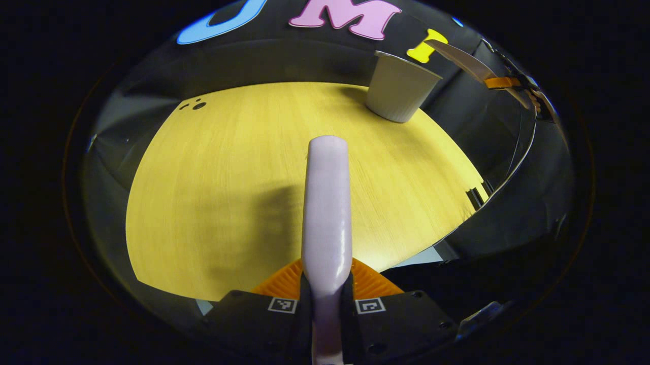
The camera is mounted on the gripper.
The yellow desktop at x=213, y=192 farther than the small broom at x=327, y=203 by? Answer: About 12.8 centimeters.
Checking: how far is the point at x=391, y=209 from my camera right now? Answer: About 28.7 centimeters.
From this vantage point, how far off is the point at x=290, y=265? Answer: About 11.8 centimeters.
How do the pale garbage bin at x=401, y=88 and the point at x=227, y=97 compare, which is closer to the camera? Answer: The pale garbage bin at x=401, y=88.
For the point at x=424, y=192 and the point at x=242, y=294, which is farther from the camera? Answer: The point at x=424, y=192.
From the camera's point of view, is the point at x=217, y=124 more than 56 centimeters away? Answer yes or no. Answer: No.
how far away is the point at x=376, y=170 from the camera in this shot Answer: About 33.3 centimeters.
